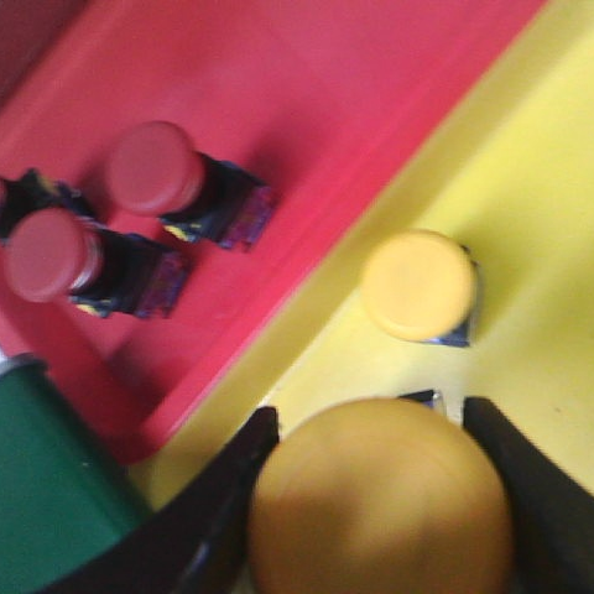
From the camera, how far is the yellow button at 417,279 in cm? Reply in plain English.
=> Seen from the camera, the yellow button at 417,279 lies at a depth of 19.7 cm.
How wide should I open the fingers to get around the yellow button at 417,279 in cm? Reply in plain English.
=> The yellow button at 417,279 is approximately 3.7 cm in width.
